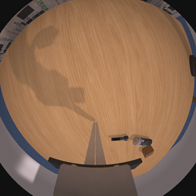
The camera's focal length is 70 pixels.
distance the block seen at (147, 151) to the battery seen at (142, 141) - 0.092 meters
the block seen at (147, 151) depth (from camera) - 0.155 meters
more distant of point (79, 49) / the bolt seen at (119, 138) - the bolt seen at (119, 138)
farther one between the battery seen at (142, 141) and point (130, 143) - point (130, 143)
